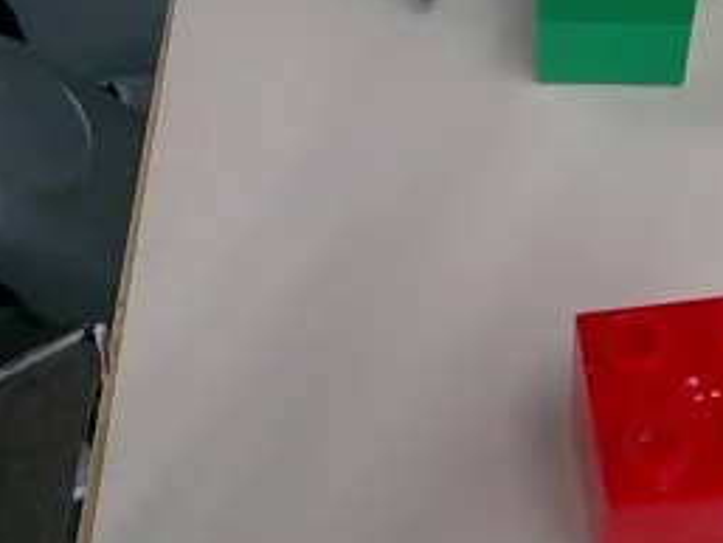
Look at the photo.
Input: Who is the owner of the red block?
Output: The photo cannot tell.
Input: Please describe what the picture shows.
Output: The picture shows a pale tabletop with a red block at the lower right and a green block at the upper right, both partly cut off by the frame, and a dark area beyond the table's edge on the left.
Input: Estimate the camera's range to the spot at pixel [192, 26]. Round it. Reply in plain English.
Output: I'd say 25 centimeters.
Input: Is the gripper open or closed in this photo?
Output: That cannot be determined, as the gripper's fingers are not clearly visible in the photo.
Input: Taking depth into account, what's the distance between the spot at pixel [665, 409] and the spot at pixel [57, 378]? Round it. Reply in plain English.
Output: 9 centimeters or so.
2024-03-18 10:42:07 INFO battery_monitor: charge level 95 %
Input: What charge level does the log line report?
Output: 95 %
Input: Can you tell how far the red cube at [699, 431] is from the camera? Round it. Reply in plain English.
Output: Looks like 14 centimeters.
